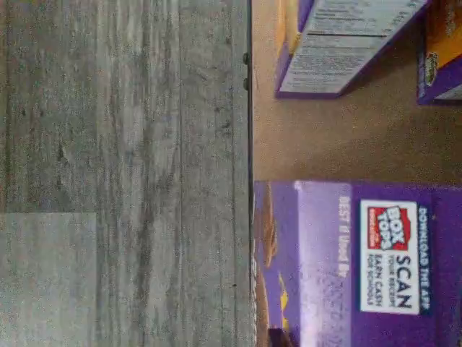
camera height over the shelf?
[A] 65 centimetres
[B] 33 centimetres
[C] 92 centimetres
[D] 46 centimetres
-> B
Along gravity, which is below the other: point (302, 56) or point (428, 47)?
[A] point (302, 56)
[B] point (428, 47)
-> B
